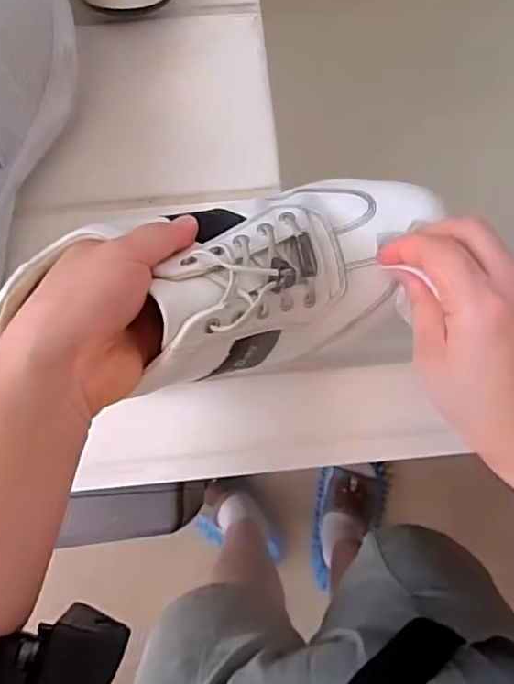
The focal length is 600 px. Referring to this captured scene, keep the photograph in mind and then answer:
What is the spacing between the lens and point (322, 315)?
0.331m

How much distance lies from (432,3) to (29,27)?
468mm

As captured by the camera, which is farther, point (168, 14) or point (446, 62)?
point (446, 62)

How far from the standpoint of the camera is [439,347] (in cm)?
29.3

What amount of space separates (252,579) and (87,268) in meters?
0.889

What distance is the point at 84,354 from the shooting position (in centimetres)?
26.9

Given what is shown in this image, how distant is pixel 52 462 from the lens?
264mm

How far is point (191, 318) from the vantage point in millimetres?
288

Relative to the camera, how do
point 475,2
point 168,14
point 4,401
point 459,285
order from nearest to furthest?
1. point 4,401
2. point 459,285
3. point 168,14
4. point 475,2

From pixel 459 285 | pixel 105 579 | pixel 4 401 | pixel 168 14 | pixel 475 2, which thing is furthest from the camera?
pixel 105 579

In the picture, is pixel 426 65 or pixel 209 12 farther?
pixel 426 65

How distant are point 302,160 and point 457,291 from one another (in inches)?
15.14

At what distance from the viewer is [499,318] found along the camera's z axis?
26.8cm

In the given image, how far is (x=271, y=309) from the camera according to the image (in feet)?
1.024

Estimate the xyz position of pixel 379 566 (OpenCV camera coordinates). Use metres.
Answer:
(0.130, 0.233, 0.677)

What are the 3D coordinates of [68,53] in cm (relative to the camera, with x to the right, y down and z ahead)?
(-11.8, -18.0, 35.1)

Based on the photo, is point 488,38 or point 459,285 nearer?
point 459,285

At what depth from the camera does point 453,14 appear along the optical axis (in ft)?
2.015

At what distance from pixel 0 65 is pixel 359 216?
8.77 inches

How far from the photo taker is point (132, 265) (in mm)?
282

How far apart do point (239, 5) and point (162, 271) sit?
0.747ft

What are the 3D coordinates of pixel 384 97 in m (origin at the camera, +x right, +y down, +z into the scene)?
(0.143, -0.276, 0.645)

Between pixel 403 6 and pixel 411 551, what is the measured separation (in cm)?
58.8
